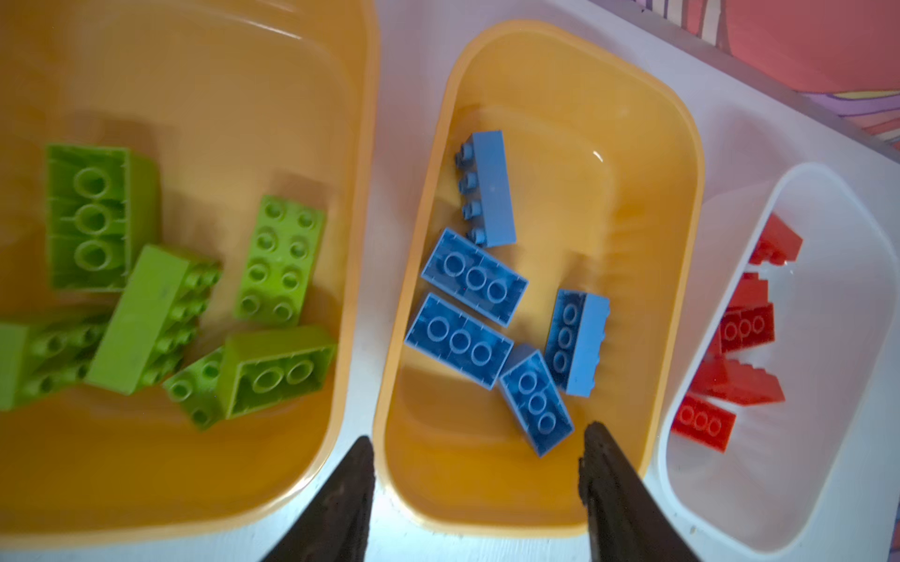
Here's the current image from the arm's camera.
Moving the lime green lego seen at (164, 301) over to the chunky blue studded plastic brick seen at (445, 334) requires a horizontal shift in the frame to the right.
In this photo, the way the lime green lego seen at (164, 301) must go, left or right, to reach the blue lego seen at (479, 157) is right.
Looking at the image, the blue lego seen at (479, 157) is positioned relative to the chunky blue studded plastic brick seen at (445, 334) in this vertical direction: up.
